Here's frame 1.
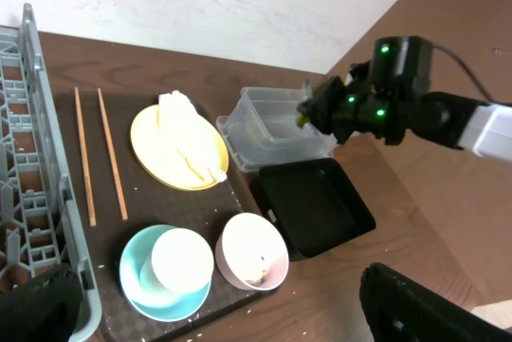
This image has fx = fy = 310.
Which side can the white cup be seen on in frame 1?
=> left
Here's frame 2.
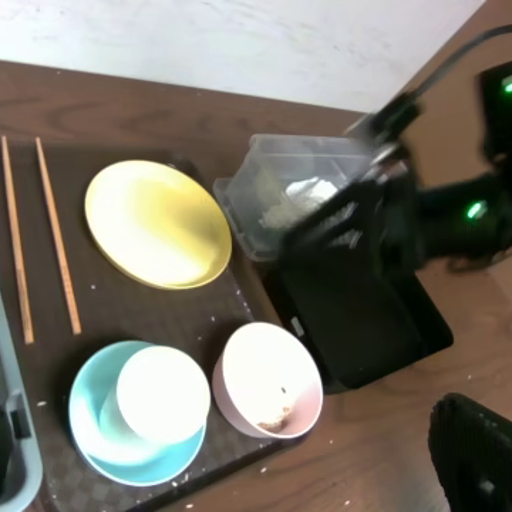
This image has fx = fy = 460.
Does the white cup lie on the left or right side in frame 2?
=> left
